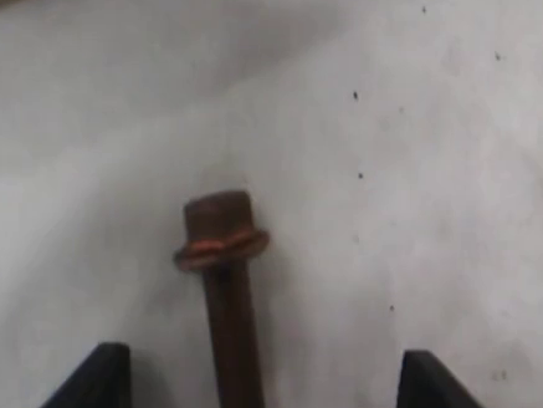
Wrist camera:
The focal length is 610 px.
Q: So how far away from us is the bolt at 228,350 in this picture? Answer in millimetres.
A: 117 mm
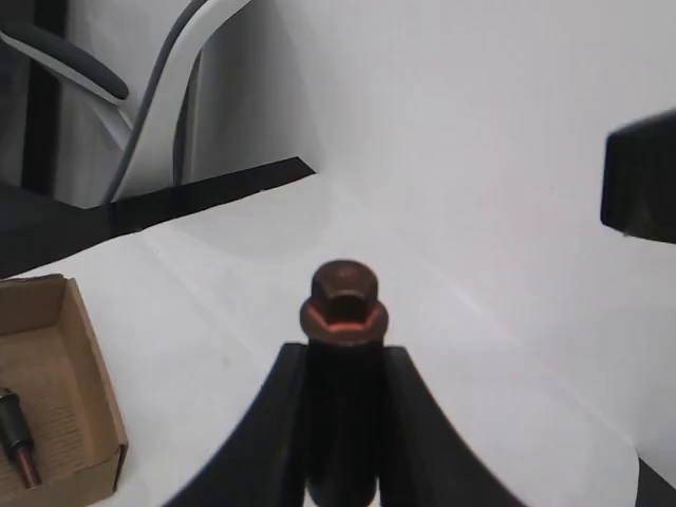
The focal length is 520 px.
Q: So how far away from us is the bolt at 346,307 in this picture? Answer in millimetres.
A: 101 mm
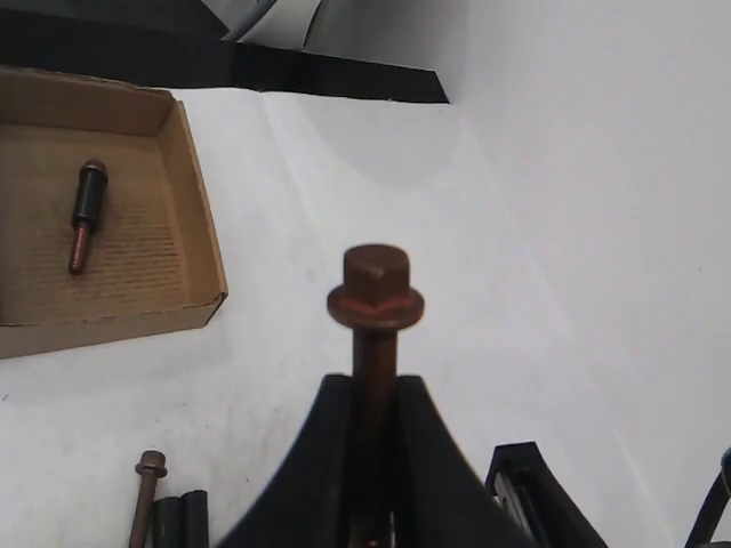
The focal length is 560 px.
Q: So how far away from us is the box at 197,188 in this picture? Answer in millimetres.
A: 367 mm
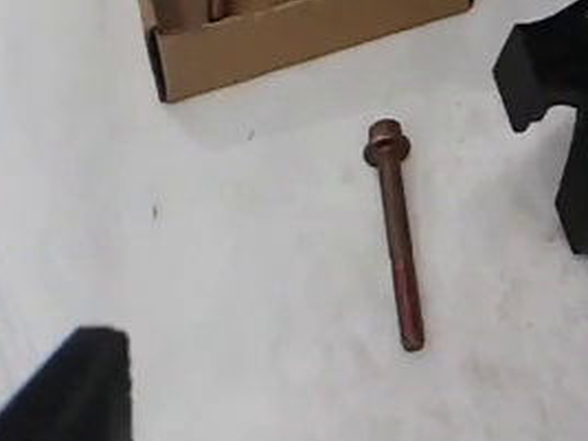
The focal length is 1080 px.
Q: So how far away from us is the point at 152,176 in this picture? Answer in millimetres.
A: 393 mm
